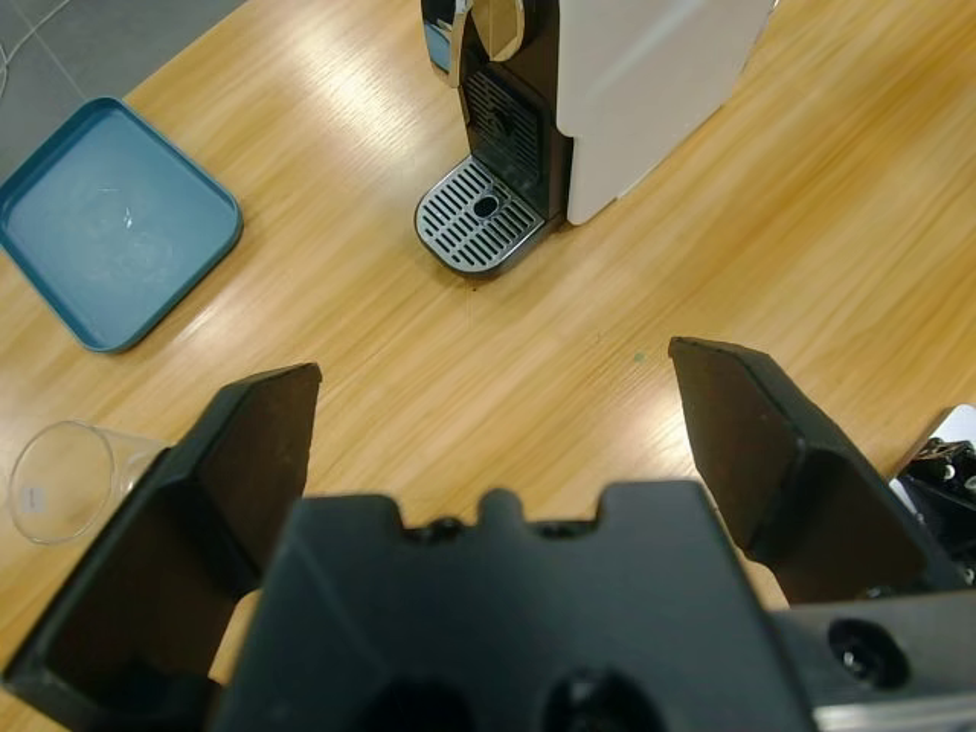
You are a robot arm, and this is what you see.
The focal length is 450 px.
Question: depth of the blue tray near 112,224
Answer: 392 millimeters

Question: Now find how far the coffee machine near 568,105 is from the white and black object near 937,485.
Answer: 309 millimeters

